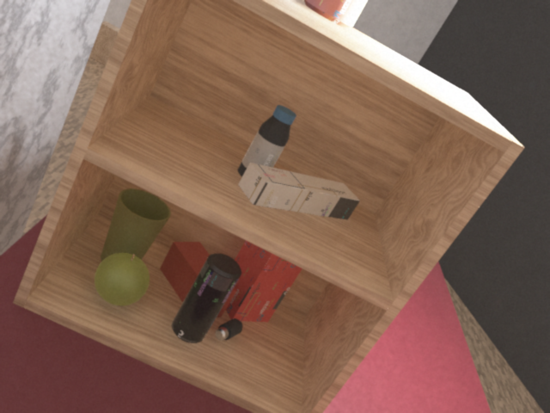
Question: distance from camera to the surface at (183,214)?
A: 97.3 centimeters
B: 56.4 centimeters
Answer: A

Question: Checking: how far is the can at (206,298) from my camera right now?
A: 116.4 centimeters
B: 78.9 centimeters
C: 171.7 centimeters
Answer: B

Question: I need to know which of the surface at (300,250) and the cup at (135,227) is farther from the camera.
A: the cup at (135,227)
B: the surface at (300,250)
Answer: A

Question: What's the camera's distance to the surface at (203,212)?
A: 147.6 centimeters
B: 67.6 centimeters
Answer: B

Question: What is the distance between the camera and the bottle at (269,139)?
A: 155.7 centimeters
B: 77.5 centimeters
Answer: B

